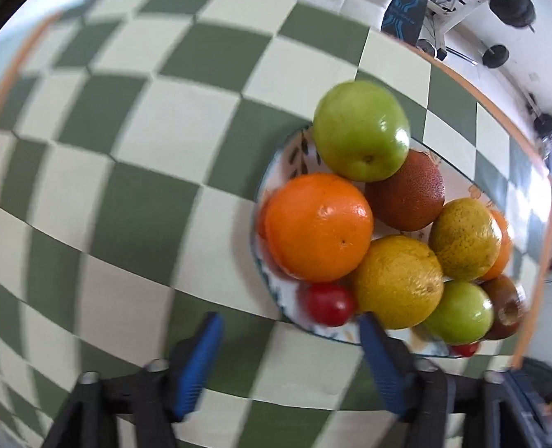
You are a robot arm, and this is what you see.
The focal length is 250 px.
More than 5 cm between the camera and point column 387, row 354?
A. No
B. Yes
B. Yes
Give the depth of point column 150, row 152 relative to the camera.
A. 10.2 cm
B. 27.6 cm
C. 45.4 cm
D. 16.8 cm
D. 16.8 cm
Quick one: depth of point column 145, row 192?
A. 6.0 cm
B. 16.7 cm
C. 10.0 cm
B. 16.7 cm
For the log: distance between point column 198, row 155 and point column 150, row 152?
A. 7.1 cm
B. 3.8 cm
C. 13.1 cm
B. 3.8 cm
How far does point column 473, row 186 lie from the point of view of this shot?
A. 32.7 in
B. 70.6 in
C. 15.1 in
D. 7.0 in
D. 7.0 in
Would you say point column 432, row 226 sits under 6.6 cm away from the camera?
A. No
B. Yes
A. No
